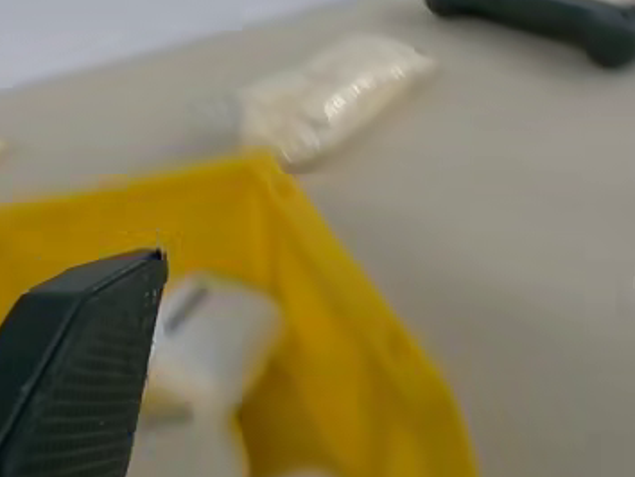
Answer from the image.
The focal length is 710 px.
Report the depth value at pixel (260, 246). [centimetres]
=> 27.8
How much larger is the depth of pixel (406, 119) than that of pixel (221, 452)? [centimetres]
=> 25.8
Let me know the depth of pixel (420, 76). [centimetres]
=> 50.4
How far does pixel (70, 305) lie from the point of view of this shot? [centimetres]
=> 7.4
What's the depth to pixel (608, 42)? [centimetres]
=> 54.9
